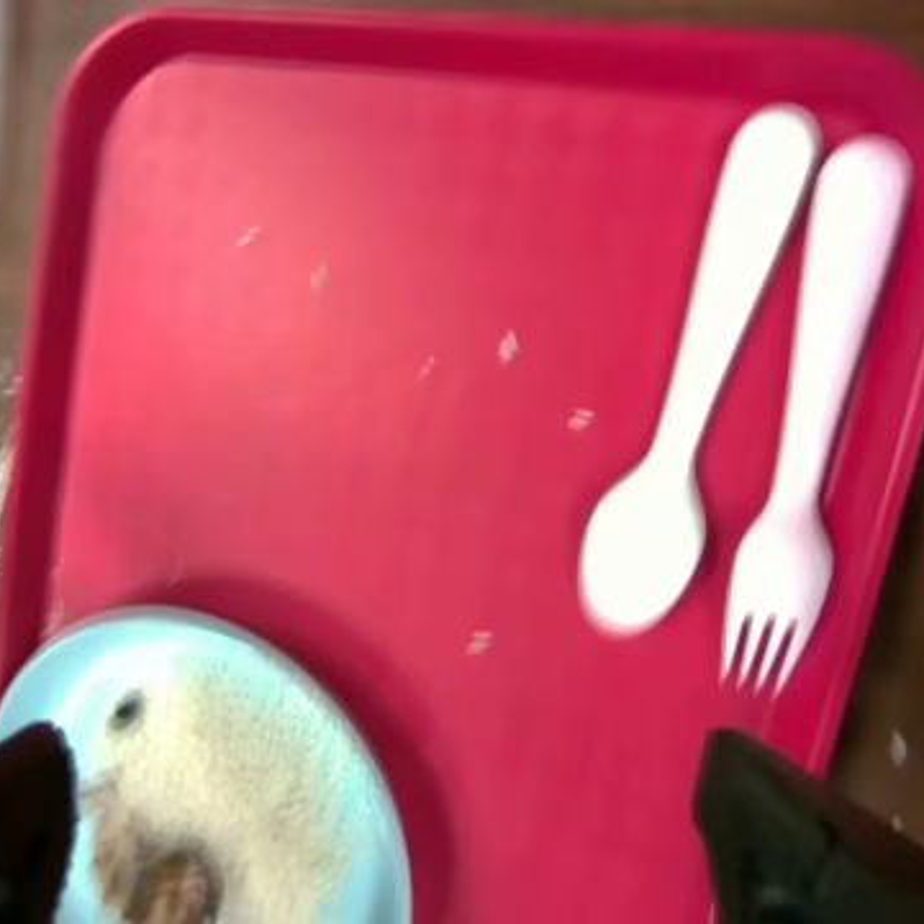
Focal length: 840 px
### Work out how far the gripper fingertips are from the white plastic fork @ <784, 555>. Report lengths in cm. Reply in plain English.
Roughly 18.8 centimeters.

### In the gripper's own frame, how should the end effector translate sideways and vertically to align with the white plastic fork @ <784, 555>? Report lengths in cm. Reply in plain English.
The gripper should go 11.6 centimeters right and 5.5 centimeters down.

